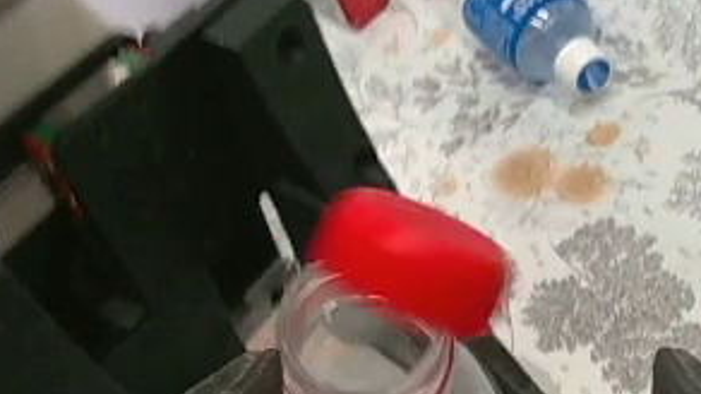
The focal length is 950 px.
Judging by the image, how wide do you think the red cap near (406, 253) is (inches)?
0.7 in
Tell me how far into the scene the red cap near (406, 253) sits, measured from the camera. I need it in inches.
5.9 in
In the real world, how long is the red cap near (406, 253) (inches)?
1.3 in
